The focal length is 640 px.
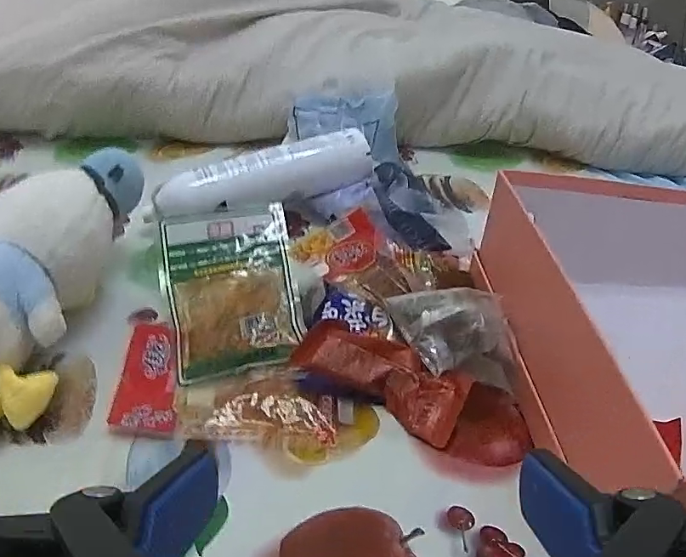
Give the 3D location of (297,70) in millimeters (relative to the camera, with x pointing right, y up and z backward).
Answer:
(-57, 257, -755)

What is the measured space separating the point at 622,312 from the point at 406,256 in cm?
22.4

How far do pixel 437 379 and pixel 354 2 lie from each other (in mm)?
687

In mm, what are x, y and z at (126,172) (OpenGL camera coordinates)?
(-179, 89, -501)

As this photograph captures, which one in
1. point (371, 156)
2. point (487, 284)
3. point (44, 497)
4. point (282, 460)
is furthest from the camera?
point (371, 156)

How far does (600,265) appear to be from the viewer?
60.2 centimetres

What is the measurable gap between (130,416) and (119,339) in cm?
9.2

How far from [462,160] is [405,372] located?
1.470ft

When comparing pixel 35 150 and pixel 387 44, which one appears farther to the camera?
pixel 387 44

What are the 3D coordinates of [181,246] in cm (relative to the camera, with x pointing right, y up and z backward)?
(-13.1, 2.7, -50.7)

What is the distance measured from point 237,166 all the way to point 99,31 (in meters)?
0.300

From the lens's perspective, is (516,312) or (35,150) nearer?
(516,312)

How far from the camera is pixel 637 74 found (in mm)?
934

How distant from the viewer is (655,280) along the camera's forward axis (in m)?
0.617

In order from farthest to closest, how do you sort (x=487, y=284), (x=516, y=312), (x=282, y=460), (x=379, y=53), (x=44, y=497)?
1. (x=379, y=53)
2. (x=487, y=284)
3. (x=516, y=312)
4. (x=282, y=460)
5. (x=44, y=497)

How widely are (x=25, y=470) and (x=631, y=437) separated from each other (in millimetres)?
372

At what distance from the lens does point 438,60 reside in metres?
0.788

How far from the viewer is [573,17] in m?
1.548

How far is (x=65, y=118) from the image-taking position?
70.6 cm

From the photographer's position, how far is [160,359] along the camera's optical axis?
45.6 cm

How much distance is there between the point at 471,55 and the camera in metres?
0.806

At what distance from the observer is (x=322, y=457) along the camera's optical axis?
412 millimetres

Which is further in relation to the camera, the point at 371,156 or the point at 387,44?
the point at 387,44
